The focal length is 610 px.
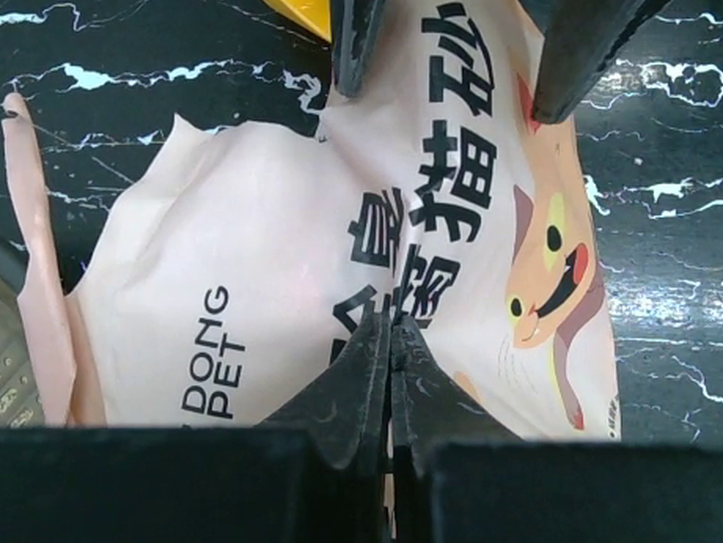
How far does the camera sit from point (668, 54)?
313 mm

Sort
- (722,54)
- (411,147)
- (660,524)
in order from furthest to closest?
(722,54), (411,147), (660,524)

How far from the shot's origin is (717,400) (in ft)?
0.95

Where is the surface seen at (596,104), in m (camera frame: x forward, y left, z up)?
(0.314, -0.124, 0.088)

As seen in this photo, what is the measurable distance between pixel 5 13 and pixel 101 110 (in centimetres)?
8.9

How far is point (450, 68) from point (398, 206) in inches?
1.37

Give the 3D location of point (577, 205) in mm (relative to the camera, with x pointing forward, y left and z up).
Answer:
(214, -77, 24)

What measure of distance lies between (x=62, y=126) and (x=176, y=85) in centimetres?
6.8

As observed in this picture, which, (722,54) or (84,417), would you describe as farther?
(722,54)

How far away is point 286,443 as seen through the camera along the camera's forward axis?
0.04 metres

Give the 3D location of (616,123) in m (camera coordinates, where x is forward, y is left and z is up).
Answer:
(0.311, -0.134, 0.078)

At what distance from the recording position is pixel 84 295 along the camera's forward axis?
0.17 meters

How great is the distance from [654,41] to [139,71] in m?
0.28

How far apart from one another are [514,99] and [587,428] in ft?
0.38

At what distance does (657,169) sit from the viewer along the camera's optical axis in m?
0.31

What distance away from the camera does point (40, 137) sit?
348 millimetres

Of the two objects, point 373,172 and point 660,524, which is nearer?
point 660,524

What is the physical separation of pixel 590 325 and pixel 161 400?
15.1cm

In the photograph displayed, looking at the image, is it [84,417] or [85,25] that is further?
[85,25]

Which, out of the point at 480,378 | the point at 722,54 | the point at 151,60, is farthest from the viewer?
the point at 151,60

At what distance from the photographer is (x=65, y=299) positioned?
174mm

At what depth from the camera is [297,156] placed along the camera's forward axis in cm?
16.3

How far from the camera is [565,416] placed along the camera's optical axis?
0.651 ft
